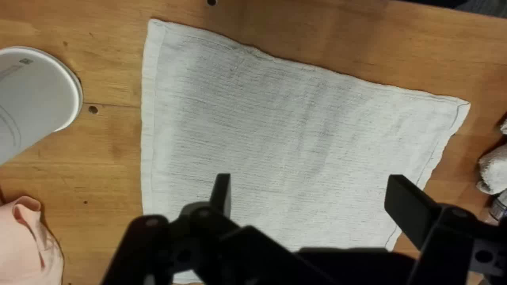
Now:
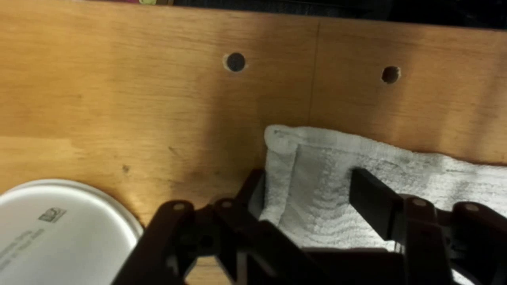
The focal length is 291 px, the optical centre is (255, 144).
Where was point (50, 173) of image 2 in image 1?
[21, 42]
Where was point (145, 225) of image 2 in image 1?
[80, 78]
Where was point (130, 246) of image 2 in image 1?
[73, 89]
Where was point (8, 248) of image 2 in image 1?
[6, 70]
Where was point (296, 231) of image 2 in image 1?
[167, 88]
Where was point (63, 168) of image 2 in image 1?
[28, 39]
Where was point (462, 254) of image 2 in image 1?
on the gripper
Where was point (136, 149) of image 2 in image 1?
[70, 32]
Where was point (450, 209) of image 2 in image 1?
on the gripper
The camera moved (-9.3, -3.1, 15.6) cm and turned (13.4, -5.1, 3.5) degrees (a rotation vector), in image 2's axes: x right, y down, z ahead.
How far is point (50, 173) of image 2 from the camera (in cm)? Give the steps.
Same point in image 1: (21, 42)
Lens distortion: small
Corrected for the turn = (21, 42) rotated by (-13.4, 5.1, -3.5) degrees = (67, 130)
Shift in y = 130 - 173 = -43 px
Pixels from centre = 130 - 144 = -14 px
Depth = (focal length * move down - pixels from centre * move ahead) / shift = (291 * (-3.1) - (-14) * 15.6) / (-43) = (-902.1 - (-218.4)) / (-43) = -683.7 / (-43) = 15.9 cm
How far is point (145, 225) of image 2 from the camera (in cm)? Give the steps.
Same point in image 1: (80, 78)
Lens distortion: small
Corrected for the turn = (80, 78) rotated by (-13.4, 5.1, -3.5) degrees = (115, 158)
Shift in y = 158 - 225 = -67 px
Pixels from centre = 158 - 144 = 14 px
Depth = (focal length * move down - pixels from centre * move ahead) / shift = (291 * (-3.1) - 14 * 15.6) / (-67) = (-902.1 - 218.4) / (-67) = -1120.5 / (-67) = 16.7 cm
